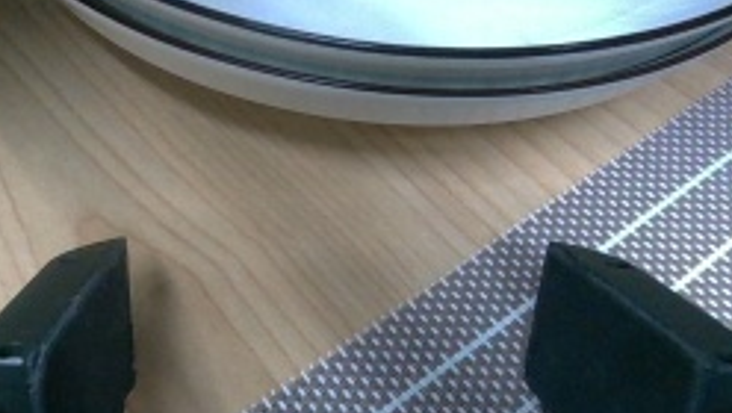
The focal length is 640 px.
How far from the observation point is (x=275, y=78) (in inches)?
3.79

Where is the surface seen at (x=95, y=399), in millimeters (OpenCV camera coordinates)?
(-33, 23, 72)

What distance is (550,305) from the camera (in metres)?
0.089

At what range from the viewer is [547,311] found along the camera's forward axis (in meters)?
0.090

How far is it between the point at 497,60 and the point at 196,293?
60 mm

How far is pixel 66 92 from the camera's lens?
0.128 metres

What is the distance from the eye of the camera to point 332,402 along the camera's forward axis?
0.100 metres

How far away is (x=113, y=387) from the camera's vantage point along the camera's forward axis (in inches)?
3.16

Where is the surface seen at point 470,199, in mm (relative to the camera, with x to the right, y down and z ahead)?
(19, -1, 127)

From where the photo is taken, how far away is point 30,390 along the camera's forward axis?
0.058 m

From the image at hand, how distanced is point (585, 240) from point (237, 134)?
6.9 cm

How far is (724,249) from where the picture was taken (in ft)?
0.420

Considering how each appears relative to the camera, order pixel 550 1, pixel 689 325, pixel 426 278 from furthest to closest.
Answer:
pixel 550 1 → pixel 426 278 → pixel 689 325

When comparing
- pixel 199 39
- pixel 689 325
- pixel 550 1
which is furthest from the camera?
pixel 550 1

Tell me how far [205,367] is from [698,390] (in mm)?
68

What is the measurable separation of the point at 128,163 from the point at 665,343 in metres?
0.095

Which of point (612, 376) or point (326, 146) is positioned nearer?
point (612, 376)

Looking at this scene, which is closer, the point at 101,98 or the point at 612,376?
the point at 612,376

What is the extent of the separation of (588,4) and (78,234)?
11.1 cm

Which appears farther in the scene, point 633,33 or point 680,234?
point 680,234

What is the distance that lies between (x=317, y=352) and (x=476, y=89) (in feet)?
0.157

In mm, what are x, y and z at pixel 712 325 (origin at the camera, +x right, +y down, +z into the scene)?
(36, 13, 73)

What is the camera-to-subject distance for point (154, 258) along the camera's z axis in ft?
0.362
